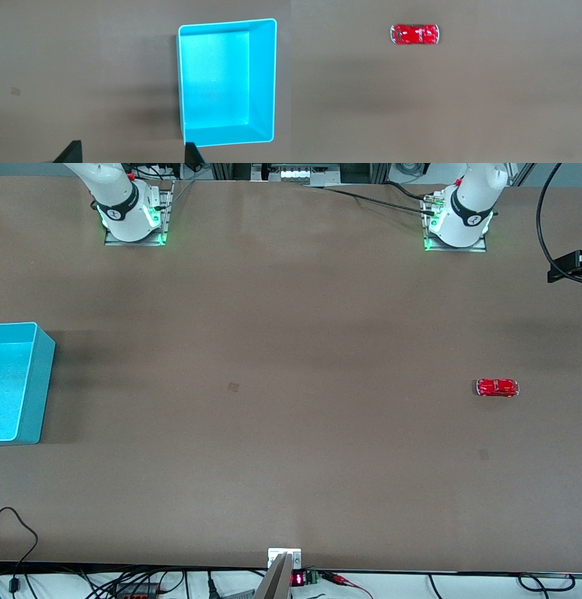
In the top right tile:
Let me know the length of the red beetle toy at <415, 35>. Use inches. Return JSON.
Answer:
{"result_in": 4.7}
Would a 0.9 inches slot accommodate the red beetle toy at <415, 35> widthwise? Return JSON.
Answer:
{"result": false}
